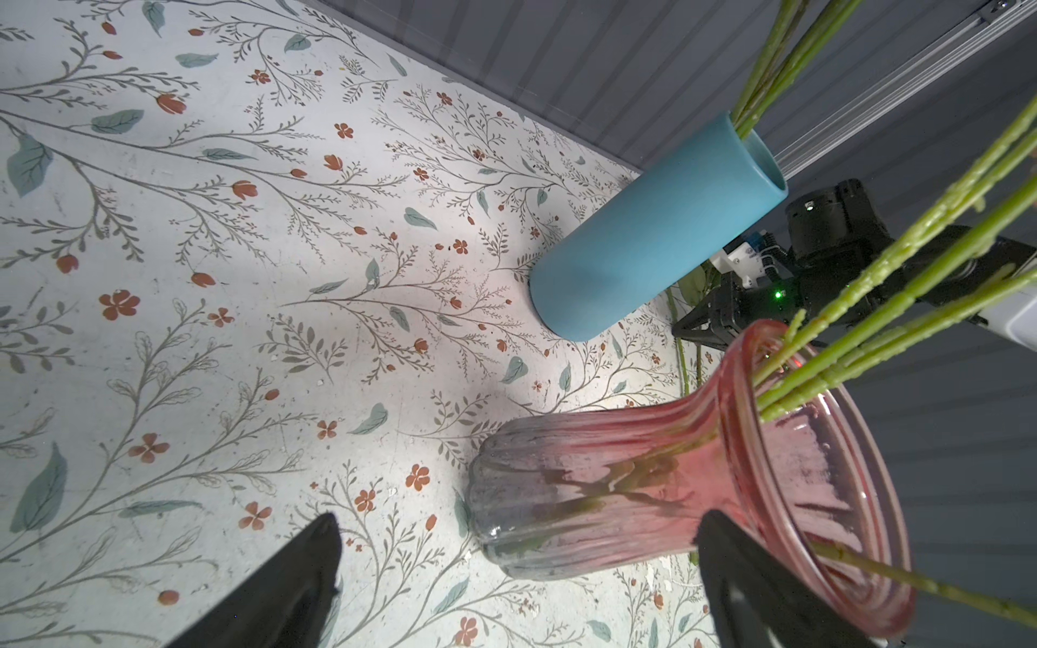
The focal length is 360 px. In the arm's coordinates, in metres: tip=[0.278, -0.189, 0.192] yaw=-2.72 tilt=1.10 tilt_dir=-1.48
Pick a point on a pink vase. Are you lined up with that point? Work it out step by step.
Pink vase: at (596, 489)
Spot straight below the gripper: (364, 543)
Gap right in the image ≈ 0.082 m
Gap up in the image ≈ 0.020 m
Image right, in the arm's axes = (cos(yaw), sin(yaw)) = (cos(-2.72), sin(-2.72)) = (-0.912, -0.409)
Image up, in the arm's axes = (-sin(yaw), cos(yaw)) = (0.409, -0.912)
Move = gap right · image right + gap up · image up = 0.082 · (-0.912, -0.409) + 0.020 · (0.409, -0.912) = (-0.067, -0.052) m
Goal = tip + move = (0.278, -0.189) + (-0.067, -0.052) = (0.211, -0.241) m
Length of the move = √((-0.067)² + (-0.052)²) = 0.085 m
Lined up (within 0.02 m)? 0.085 ≥ 0.02, so no
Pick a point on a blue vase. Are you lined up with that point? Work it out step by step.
Blue vase: at (711, 190)
Spot straight below the gripper: (364, 543)
Gap right in the image ≈ 0.140 m
Gap up in the image ≈ 0.189 m
Image right, in the arm's axes = (cos(yaw), sin(yaw)) = (cos(-2.72), sin(-2.72)) = (-0.912, -0.409)
Image up, in the arm's axes = (-sin(yaw), cos(yaw)) = (0.409, -0.912)
Move = gap right · image right + gap up · image up = 0.140 · (-0.912, -0.409) + 0.189 · (0.409, -0.912) = (-0.050, -0.230) m
Goal = tip + move = (0.278, -0.189) + (-0.050, -0.230) = (0.228, -0.419) m
Length of the move = √((-0.050)² + (-0.230)²) = 0.235 m
Lined up (within 0.02 m)? 0.235 ≥ 0.02, so no
